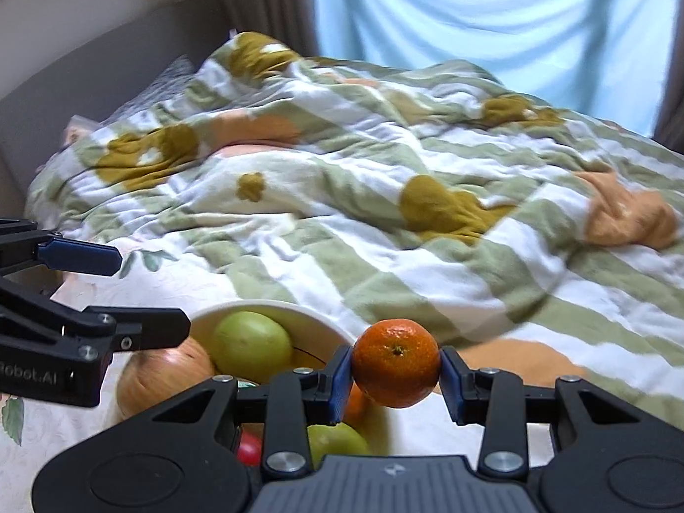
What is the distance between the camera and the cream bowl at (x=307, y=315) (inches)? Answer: 9 in.
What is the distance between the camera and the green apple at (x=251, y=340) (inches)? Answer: 8 in.
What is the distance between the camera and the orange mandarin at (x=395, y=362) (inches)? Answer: 5 in.
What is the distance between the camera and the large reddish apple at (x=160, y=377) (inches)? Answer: 6 in.
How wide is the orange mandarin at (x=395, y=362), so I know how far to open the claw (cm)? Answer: Around 3 cm, I'd say.
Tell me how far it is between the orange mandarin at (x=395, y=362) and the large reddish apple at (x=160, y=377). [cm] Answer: About 13 cm, straight-line.
